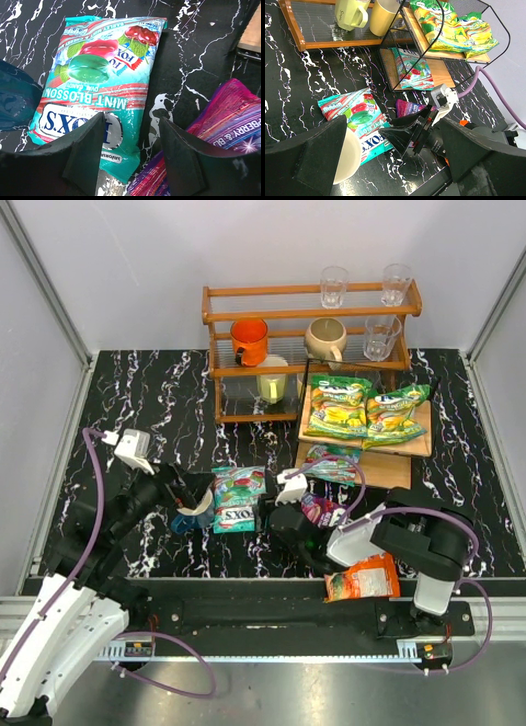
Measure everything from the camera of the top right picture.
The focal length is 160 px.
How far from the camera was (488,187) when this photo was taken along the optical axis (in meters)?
0.076

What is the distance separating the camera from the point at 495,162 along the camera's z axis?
70 millimetres

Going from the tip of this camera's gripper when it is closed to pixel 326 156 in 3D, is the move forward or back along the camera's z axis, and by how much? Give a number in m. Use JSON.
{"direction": "back", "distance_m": 0.045}

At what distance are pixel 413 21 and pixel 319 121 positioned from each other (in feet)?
1.050

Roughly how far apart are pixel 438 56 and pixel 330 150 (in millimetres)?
348

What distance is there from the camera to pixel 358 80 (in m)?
0.438

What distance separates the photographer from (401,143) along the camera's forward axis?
341 millimetres

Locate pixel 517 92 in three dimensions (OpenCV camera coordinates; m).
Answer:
(0.542, -0.031, 0.701)

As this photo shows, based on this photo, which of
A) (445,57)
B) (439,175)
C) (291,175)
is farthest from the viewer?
(439,175)

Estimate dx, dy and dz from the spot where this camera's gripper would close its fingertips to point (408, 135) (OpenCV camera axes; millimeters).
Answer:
(26, 54, 174)

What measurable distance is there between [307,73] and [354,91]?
11.8cm

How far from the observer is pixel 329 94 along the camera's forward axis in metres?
0.383

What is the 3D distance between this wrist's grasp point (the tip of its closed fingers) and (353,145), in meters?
0.128

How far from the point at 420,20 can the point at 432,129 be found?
25.5 cm

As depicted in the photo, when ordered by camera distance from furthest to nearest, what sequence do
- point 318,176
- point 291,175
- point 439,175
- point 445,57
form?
1. point 439,175
2. point 445,57
3. point 318,176
4. point 291,175

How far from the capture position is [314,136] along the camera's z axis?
9.1cm

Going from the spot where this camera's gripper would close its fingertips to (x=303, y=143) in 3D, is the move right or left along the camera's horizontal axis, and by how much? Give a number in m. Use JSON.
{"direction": "left", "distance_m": 0.045}

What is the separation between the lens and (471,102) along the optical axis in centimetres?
65.0

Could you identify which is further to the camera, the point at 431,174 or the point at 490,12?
the point at 490,12

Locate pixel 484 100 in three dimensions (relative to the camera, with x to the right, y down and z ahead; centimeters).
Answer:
(39.1, 0.7, 70.0)

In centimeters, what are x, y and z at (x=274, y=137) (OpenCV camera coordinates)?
(-22.7, 7.1, 29.4)

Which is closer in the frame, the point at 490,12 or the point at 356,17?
the point at 356,17

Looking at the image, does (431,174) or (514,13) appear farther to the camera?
(514,13)

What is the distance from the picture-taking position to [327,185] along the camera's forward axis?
0.107 metres

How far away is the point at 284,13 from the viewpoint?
16.03 inches

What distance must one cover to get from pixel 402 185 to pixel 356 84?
0.908ft

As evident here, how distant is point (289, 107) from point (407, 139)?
0.254 m
